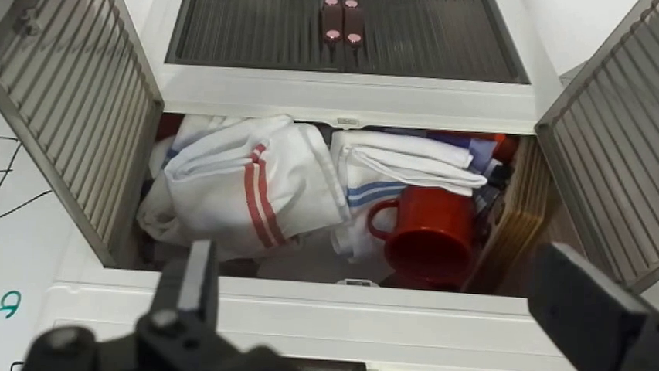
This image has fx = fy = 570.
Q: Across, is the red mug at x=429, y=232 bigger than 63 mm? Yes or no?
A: Yes
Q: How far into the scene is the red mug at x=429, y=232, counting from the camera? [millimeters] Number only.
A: 566
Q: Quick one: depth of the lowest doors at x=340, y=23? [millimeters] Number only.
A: 648
